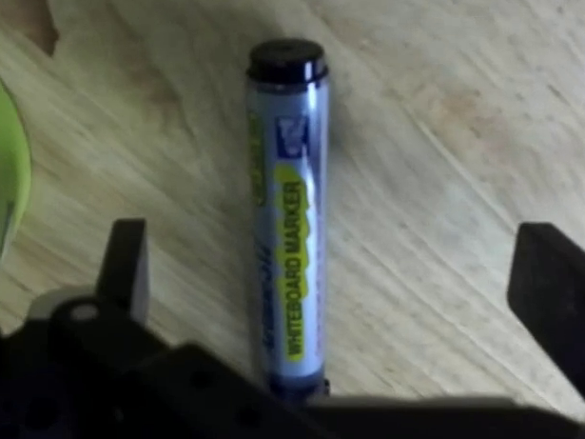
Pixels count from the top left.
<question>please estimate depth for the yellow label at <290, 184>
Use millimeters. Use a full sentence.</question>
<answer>The camera is separated from the yellow label at <290, 184> by 159 mm.</answer>
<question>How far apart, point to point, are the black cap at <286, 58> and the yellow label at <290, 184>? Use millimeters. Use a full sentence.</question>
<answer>The actual distance between the black cap at <286, 58> and the yellow label at <290, 184> is close to 29 mm.</answer>
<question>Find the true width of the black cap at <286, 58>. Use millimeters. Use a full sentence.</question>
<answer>Edge to edge, the black cap at <286, 58> spans 16 mm.</answer>
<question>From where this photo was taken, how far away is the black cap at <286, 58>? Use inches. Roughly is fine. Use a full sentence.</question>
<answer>Along the camera's viewing axis, the black cap at <286, 58> is 6 in out.</answer>
